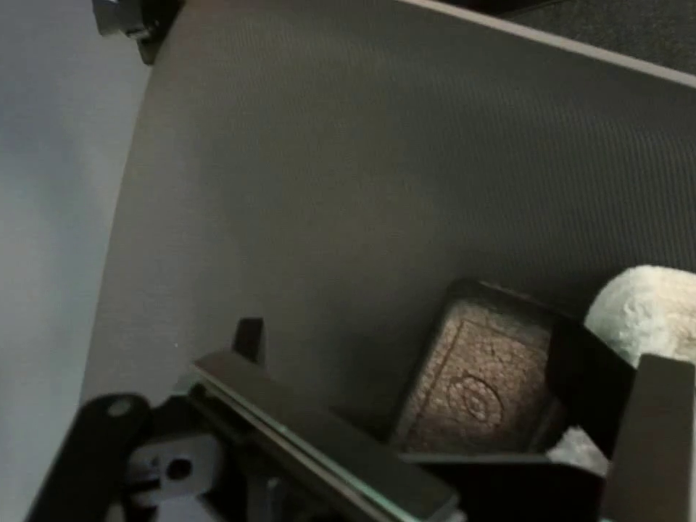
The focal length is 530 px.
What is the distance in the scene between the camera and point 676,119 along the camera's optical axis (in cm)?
19.4

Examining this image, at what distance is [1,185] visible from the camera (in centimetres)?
52.8

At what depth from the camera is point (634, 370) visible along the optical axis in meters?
0.133

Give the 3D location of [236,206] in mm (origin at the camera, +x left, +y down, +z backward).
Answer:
(49, -24, -229)

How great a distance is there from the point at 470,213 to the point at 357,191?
0.148 ft

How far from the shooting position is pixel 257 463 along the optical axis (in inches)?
3.62

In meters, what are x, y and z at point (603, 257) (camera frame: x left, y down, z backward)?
(-0.096, -0.001, -0.208)

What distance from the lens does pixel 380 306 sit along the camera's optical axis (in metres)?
0.229

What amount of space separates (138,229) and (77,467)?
0.579 ft

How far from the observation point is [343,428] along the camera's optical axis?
0.300ft

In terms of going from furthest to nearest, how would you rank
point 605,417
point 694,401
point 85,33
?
point 85,33 → point 605,417 → point 694,401

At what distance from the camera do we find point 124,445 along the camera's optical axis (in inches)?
3.45

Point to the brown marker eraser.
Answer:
(478,383)

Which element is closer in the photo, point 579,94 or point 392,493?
point 392,493

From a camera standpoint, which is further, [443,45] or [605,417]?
[443,45]

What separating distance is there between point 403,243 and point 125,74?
2.418 ft

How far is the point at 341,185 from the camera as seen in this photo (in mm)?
219

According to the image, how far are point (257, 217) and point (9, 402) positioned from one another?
0.411m
